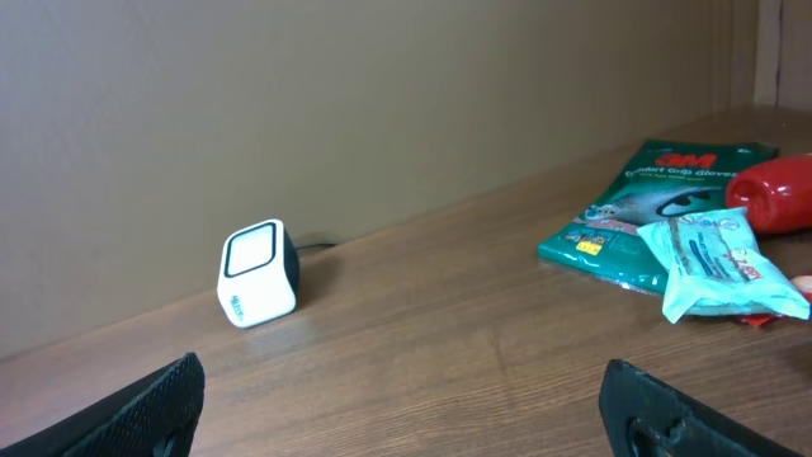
What's the along-axis gap between the gripper tips and the red bottle at (770, 188)? Measure in centimeters.
Answer:
24.4 cm
Tell me if the red bottle at (770, 188) is further right than the fingers.
Answer:
yep
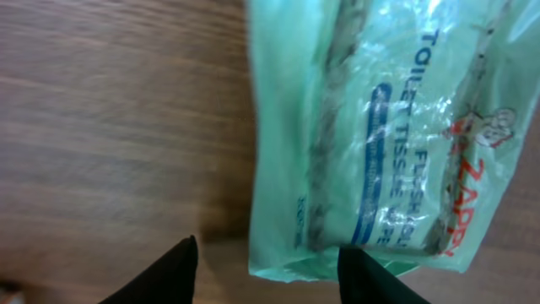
What's the along-axis gap between the gripper tips and the light-teal packet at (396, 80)? Measure in centimeters.
Answer:
0.8 cm
Tell me if the light-teal packet is further right than the fingers.
Answer:
yep
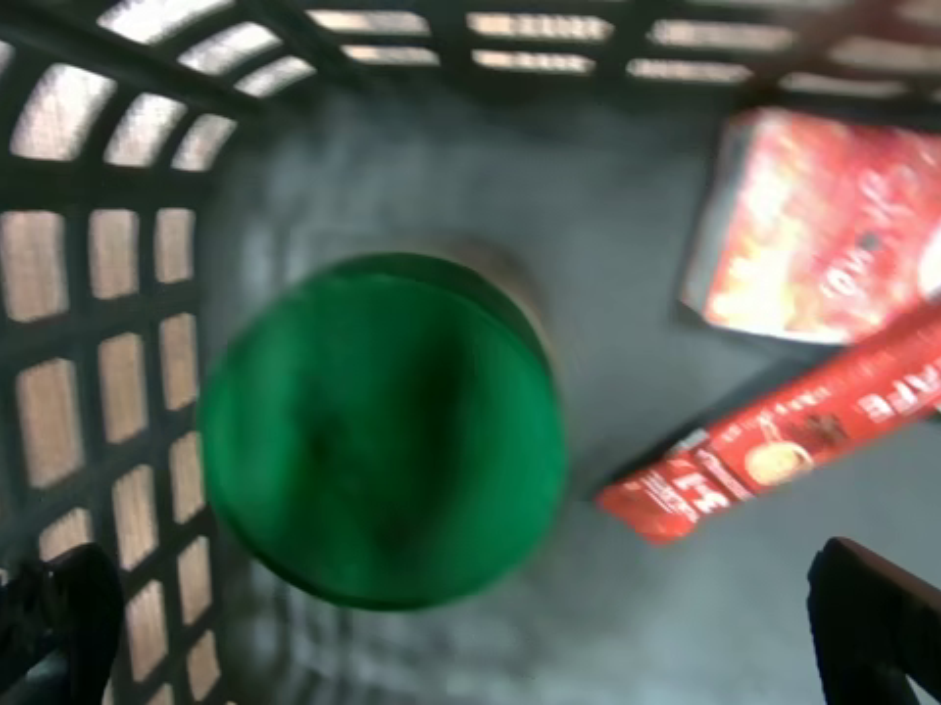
What's the along-axis gap between the gripper tips and the plastic basket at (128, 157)? Measure in centimeters.
Answer:
7.9 cm
Tell me if the green-lidded jar is further right than the fingers.
Answer:
nope
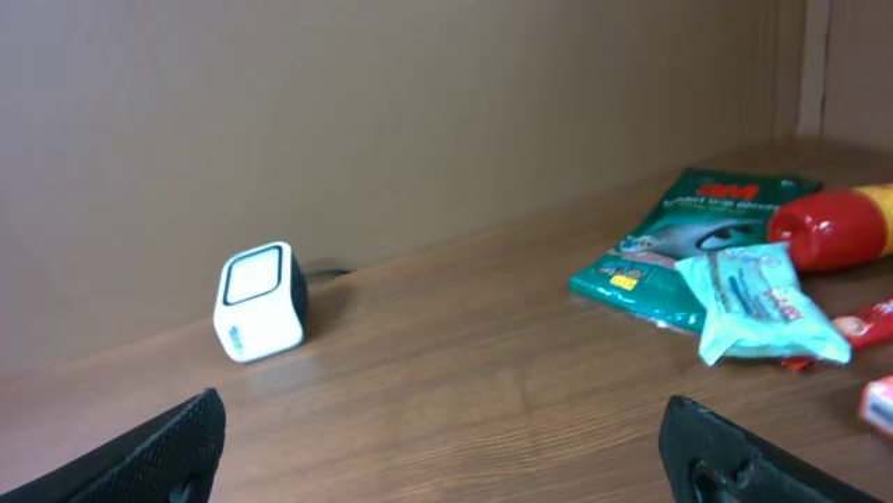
What's the along-axis gap between the gripper tips and the red bottle? Measure in centimeters.
Answer:
24.6 cm
Tell me if the red bottle is further right than the fingers.
Answer:
yep
